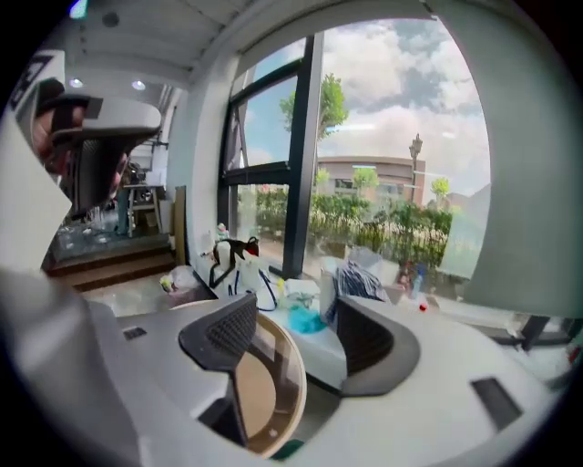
### Is the gap between the camera and the spot at (250, 119) smaller than 2500 mm?
yes

### distance camera the spot at (316, 291)
No need to be exact. Reply in plain English.
The depth is 650 mm.

### Relative to the camera, is the spot at (335, 204) nearer than the spot at (201, 223)?
yes

### Give me the range from the camera to the spot at (373, 306). No need to be exact. Reply in plain English.
The spot at (373, 306) sits about 77 mm away.

### What distance separates the spot at (247, 275) from the camera? No need to be exact. Reply in plain English.
Around 720 mm.

